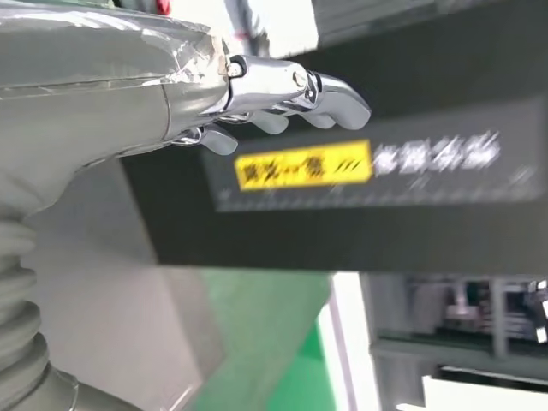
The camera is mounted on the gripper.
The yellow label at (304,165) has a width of 2.5 cm.
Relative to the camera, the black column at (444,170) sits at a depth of 20.0 cm.
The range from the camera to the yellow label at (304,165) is 23.7 cm.
